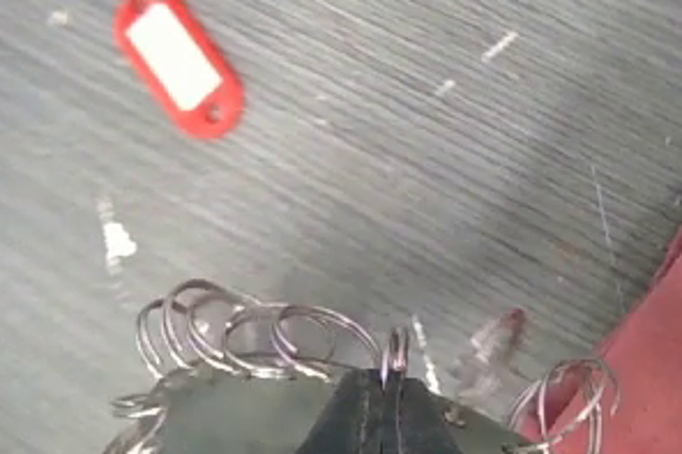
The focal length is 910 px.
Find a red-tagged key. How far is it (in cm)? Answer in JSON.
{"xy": [185, 70], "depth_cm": 25.7}
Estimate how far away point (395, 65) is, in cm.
24.0
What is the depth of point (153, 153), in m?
0.267
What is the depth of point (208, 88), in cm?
25.5
